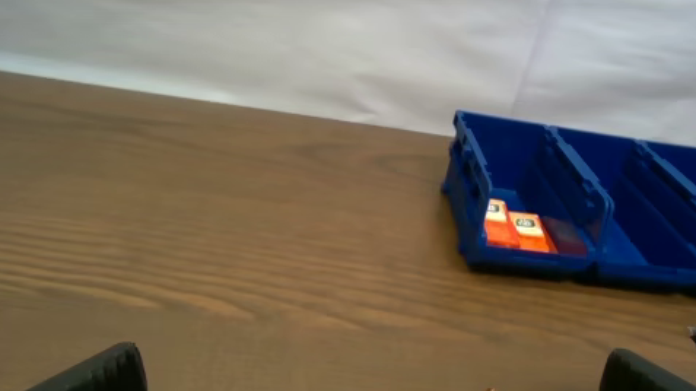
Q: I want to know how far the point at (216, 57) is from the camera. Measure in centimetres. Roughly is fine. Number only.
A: 58
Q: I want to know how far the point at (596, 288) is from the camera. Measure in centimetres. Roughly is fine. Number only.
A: 39
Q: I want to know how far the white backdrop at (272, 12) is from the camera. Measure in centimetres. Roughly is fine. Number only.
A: 54
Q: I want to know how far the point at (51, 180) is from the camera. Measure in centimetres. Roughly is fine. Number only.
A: 42
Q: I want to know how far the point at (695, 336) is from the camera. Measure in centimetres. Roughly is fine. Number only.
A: 21
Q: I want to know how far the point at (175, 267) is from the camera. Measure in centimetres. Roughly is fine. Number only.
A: 35
